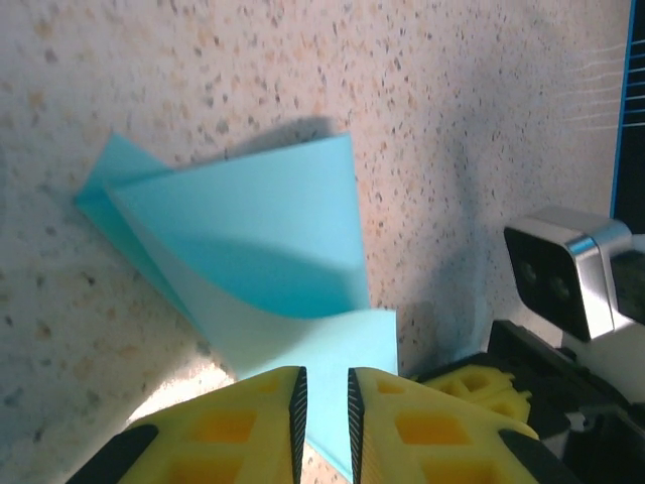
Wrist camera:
What's the camera depth reading for the spot at pixel (504, 395)? Use millimetres. -> approximately 151 mm
Is the spot at pixel (538, 421) or is the spot at pixel (627, 218) the farther one from the camera? -> the spot at pixel (627, 218)
Give an estimate of the distance between the spot at pixel (587, 186) and the spot at pixel (359, 328). Use millimetres. -> approximately 373 mm
